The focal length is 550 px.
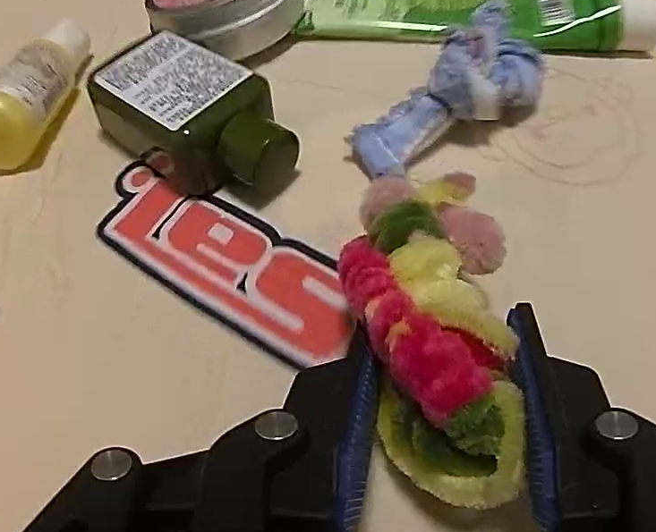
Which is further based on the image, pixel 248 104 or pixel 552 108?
pixel 552 108

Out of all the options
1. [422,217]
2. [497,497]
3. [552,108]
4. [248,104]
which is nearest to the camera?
[497,497]

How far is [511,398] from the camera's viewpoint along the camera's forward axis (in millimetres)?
93

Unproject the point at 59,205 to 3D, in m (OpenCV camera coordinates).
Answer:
(-0.093, -0.017, 0.173)

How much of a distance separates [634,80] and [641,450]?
18.0 centimetres

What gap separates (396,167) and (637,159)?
0.281 feet

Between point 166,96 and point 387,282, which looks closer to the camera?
point 387,282

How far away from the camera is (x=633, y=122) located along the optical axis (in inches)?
6.99

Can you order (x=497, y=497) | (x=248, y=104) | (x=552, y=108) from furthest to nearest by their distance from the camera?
1. (x=552, y=108)
2. (x=248, y=104)
3. (x=497, y=497)

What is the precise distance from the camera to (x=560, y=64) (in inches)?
7.80

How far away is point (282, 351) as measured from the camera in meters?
0.139

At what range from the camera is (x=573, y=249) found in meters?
0.150

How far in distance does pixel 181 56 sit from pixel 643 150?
0.544 ft

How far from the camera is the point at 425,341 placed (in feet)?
0.323

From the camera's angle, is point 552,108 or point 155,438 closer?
point 155,438

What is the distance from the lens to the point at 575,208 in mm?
158

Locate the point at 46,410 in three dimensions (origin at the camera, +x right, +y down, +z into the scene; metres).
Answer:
(-0.077, 0.041, 0.133)

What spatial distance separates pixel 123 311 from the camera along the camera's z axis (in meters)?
0.149

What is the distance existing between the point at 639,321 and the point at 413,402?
0.075 meters

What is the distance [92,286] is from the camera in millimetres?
154

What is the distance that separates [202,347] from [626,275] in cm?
11.9

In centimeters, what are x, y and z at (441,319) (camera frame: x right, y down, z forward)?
(2.1, 1.0, 10.3)

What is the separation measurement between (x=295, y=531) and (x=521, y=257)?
10.6 cm
